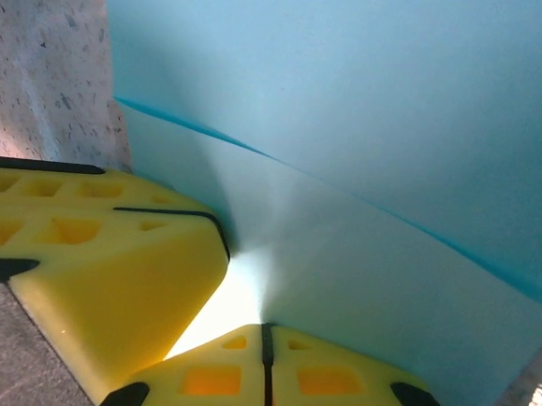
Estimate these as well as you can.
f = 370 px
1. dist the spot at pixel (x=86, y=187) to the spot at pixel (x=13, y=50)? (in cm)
About 6.5 centimetres
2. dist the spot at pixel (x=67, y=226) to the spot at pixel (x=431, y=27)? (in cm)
About 7.0 centimetres
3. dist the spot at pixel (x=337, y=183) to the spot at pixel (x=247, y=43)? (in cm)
About 2.8 centimetres
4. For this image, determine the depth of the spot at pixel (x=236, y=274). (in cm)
About 9.1 centimetres
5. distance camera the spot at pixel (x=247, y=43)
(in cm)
About 6.1 centimetres
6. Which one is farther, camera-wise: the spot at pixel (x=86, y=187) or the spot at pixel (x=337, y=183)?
The spot at pixel (x=86, y=187)
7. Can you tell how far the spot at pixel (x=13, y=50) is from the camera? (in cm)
About 11.5 centimetres
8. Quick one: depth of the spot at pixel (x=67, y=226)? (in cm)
About 7.1 centimetres
